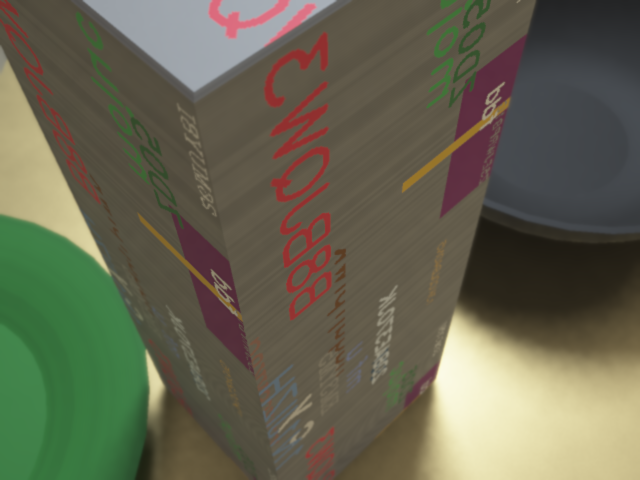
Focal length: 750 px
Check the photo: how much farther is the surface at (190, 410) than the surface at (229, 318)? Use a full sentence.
Compared with the surface at (229, 318), the surface at (190, 410) is farther from the lens by 0.133 meters.
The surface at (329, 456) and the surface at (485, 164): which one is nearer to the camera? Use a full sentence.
Of the surface at (329, 456) and the surface at (485, 164), the one in front from the camera's view is the surface at (485, 164).
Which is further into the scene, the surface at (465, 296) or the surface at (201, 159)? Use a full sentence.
In terms of distance to the camera, between the surface at (465, 296) and the surface at (201, 159) the larger belongs to the surface at (465, 296).
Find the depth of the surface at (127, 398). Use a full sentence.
The surface at (127, 398) appears at a camera distance of 0.277 meters.
